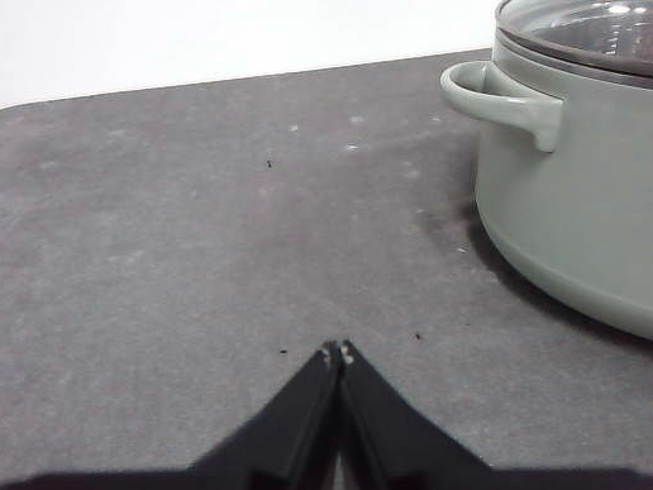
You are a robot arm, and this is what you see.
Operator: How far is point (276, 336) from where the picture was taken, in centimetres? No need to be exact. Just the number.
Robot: 33
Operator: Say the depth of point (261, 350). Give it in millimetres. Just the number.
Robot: 319
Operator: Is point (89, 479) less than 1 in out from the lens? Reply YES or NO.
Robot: NO.
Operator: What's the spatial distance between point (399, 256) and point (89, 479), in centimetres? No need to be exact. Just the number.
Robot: 34
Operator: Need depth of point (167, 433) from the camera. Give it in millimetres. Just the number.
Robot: 276
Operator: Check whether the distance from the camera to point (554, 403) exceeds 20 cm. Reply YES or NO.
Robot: YES.
